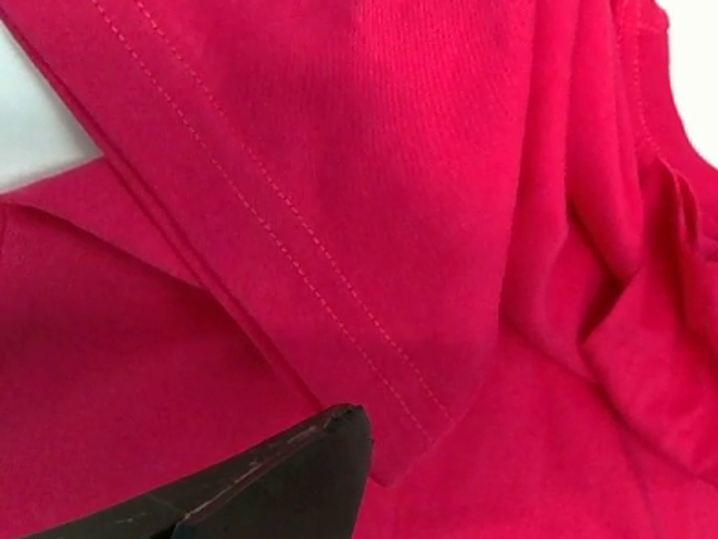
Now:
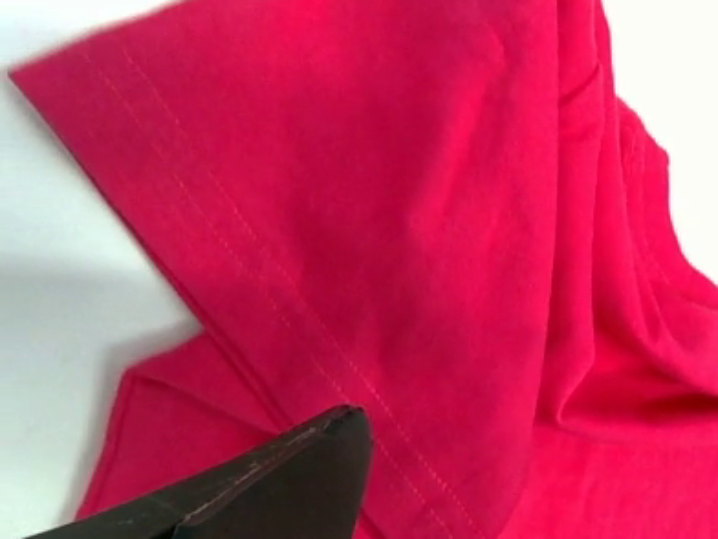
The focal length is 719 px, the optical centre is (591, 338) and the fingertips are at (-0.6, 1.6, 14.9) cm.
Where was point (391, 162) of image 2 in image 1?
out of view
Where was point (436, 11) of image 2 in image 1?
out of view
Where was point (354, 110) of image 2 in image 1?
out of view
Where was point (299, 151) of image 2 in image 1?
out of view
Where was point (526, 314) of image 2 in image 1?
[497, 151]
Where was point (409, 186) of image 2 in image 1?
out of view
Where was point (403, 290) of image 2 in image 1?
[347, 109]
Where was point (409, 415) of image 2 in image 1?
[355, 263]
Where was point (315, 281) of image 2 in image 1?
[238, 92]
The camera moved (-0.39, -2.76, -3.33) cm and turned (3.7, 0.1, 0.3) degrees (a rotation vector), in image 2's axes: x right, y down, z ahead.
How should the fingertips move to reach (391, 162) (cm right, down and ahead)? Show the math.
In image 1: out of view, so can't triangulate
Depth ≈ 19.0 cm
Right of the camera = (x − centre x) × depth ÷ focal length = (391 − 591) × 19.0 ÷ 719 = -5.3 cm
Down from the camera = (y − centre y) × depth ÷ focal length = (162 − 338) × 19.0 ÷ 719 = -4.7 cm
Offset = (right, down, depth) − fingertips = (-5.3, -4.7, 19.0) − (-0.6, 1.6, 14.9) = (-4.7, -6.3, 4.1) cm
Would the fingertips close on that exact spot? no
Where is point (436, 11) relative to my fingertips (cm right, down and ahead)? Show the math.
In image 1: out of view, so can't triangulate
Depth ≈ 18.7 cm
Right of the camera = (x − centre x) × depth ÷ focal length = (436 − 591) × 18.7 ÷ 719 = -4.0 cm
Down from the camera = (y − centre y) × depth ÷ focal length = (11 − 338) × 18.7 ÷ 719 = -8.5 cm
Offset = (right, down, depth) − fingertips = (-4.0, -8.5, 18.7) − (-0.6, 1.6, 14.9) = (-3.4, -10.1, 3.8) cm
Would the fingertips close on that exact spot? no
